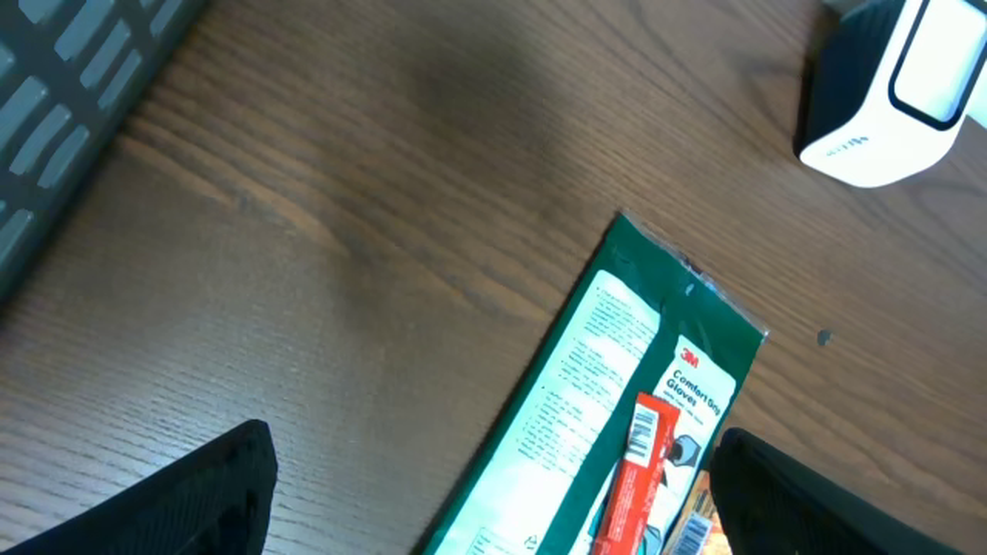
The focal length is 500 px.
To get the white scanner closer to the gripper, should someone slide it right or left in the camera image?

left

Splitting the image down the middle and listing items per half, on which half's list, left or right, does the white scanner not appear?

left

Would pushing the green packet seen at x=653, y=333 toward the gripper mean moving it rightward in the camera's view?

no

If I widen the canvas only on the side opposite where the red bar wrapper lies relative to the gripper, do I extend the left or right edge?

left

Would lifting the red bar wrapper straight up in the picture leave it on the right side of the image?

yes

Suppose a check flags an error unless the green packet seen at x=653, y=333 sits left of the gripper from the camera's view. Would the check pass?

no

